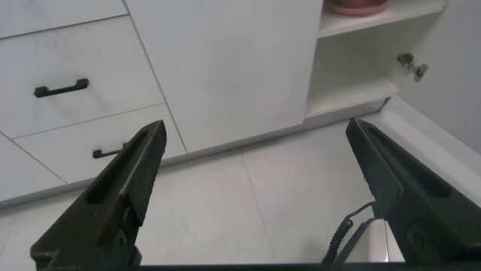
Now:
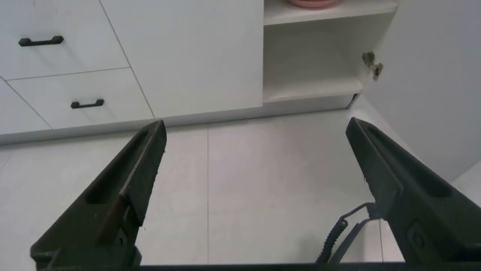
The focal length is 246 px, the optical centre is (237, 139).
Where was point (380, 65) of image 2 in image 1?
[424, 66]
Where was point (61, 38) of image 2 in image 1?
[86, 82]
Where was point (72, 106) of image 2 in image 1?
[94, 156]
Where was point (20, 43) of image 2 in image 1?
[36, 93]
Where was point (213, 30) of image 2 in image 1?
[263, 51]
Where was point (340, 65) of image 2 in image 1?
[366, 69]
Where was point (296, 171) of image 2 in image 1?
[350, 187]
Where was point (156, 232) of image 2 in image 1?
out of view
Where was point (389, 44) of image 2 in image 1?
[435, 45]
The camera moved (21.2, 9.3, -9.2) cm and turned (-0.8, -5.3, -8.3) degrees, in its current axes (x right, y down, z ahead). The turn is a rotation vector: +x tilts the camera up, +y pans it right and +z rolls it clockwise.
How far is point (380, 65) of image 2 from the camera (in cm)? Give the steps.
Same point in image 1: (424, 66)
Lens distortion: small
With the camera's turn undone = (424, 66) rotated by (0.8, 5.3, 8.3) degrees = (473, 88)
Parallax in x = 473 - 380 = 93 px
Pixels from centre = 473 - 237 = 236 px
Depth = (focal length * move right - pixels from centre * move ahead) / parallax = (246 * 21.2 - 236 * (-9.2)) / 93 = (5215.2 - (-2171.2)) / 93 = 7386.4 / 93 = 79.4 cm
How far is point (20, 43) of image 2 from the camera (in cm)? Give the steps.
Same point in image 1: (36, 93)
Lens distortion: small
With the camera's turn undone = (36, 93) rotated by (0.8, 5.3, 8.3) degrees = (79, 67)
Parallax in x = 79 - 20 = 59 px
Pixels from centre = 79 - 237 = -158 px
Depth = (focal length * move right - pixels from centre * move ahead) / parallax = (246 * 21.2 - (-158) * (-9.2)) / 59 = (5215.2 - 1453.6) / 59 = 3761.6 / 59 = 63.8 cm
